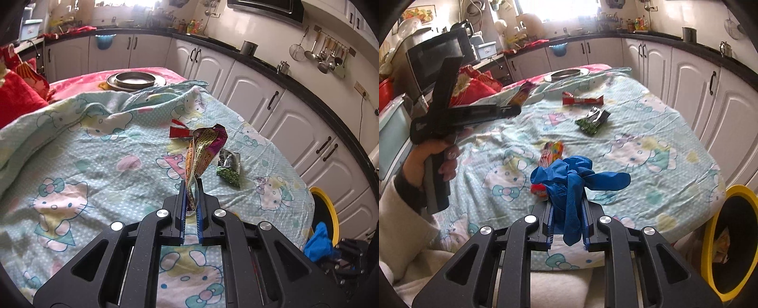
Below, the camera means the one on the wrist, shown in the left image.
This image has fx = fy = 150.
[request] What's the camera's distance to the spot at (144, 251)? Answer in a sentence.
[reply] Relative to the camera, the spot at (144, 251) sits at a depth of 5.0 centimetres.
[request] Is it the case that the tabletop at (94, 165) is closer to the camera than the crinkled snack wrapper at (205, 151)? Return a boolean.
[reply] false
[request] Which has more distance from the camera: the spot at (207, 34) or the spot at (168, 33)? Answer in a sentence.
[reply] For the spot at (168, 33) versus the spot at (207, 34), the deeper object is the spot at (207, 34).
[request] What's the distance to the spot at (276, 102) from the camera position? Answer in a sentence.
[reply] From where the picture was taken, the spot at (276, 102) is about 70.9 centimetres away.
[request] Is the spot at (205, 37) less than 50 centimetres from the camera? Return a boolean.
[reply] false
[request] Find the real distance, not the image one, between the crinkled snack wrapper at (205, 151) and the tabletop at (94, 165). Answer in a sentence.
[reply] The Euclidean distance from the crinkled snack wrapper at (205, 151) to the tabletop at (94, 165) measures 16.9 centimetres.
